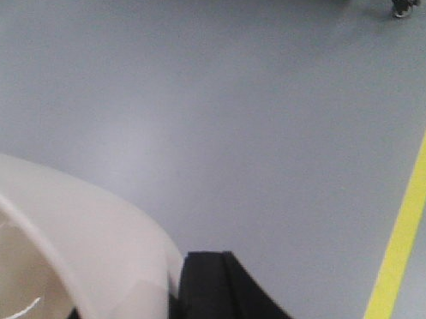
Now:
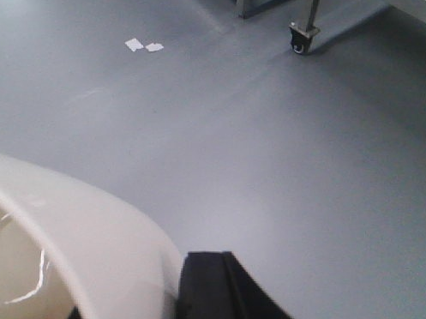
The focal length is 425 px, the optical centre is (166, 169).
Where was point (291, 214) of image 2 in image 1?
[248, 135]
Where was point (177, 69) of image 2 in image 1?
[139, 29]
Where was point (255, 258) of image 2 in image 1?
[221, 172]
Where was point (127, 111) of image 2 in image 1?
[97, 67]
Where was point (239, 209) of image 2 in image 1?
[204, 136]
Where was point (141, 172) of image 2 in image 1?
[115, 116]
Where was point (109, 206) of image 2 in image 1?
moved
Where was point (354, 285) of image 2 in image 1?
[305, 182]
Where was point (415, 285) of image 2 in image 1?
[355, 177]
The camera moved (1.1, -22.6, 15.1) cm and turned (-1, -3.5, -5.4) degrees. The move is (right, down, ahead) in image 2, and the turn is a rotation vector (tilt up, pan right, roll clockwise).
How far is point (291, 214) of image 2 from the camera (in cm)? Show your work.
Match in image 1: (248, 135)
Lens distortion: small
Corrected for the turn = (248, 135) rotated by (1, 3.5, 5.4) degrees = (279, 136)
Parallax in y = 136 − 214 = -78 px
Pixels from centre = 136 − 169 = -33 px
Depth = (focal length × move down − pixels from centre × move ahead) ÷ parallax = (425 × (-22.6) − (-33) × 15.1) ÷ (-78) = (-9605 − (-498.3)) ÷ (-78) = -9106.7 ÷ (-78) = 116.8 cm
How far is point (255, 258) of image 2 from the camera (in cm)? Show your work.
Match in image 1: (221, 172)
Lens distortion: small
Corrected for the turn = (221, 172) rotated by (1, 3.5, 5.4) degrees = (247, 171)
Parallax in y = 171 − 258 = -87 px
Pixels from centre = 171 − 169 = 2 px
Depth = (focal length × move down − pixels from centre × move ahead) ÷ parallax = (425 × (-22.6) − 2 × 15.1) ÷ (-87) = (-9605 − 30.2) ÷ (-87) = -9635.2 ÷ (-87) = 110.7 cm
